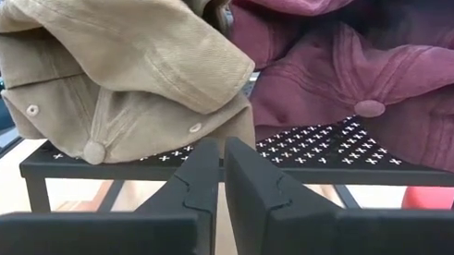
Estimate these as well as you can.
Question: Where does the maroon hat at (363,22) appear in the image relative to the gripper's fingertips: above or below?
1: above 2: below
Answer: 1

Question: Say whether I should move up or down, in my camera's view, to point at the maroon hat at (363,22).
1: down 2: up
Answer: 2

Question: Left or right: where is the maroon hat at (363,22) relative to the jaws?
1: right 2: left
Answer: 1

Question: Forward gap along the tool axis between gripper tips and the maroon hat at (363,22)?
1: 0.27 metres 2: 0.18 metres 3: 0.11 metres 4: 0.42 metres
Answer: 2

